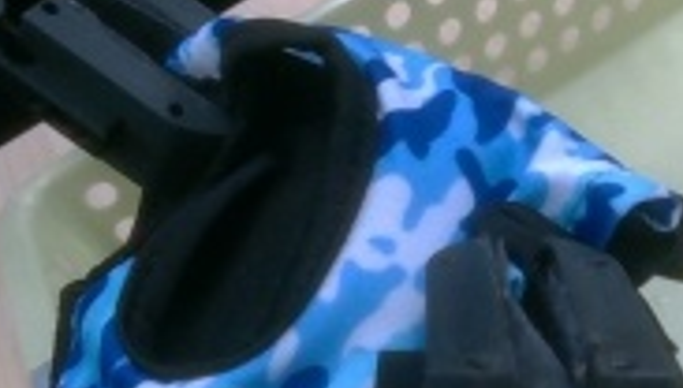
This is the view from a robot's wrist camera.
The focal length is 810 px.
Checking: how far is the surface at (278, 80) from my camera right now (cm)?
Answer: It's about 13.6 centimeters away.
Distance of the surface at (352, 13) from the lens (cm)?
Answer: Roughly 25.0 centimeters from the viewpoint.
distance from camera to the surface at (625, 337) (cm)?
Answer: Looks like 7.3 centimeters.
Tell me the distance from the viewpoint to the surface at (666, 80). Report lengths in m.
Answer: I'd estimate 0.293 meters.
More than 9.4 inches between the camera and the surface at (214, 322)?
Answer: no
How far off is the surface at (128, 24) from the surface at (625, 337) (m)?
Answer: ~0.115 meters
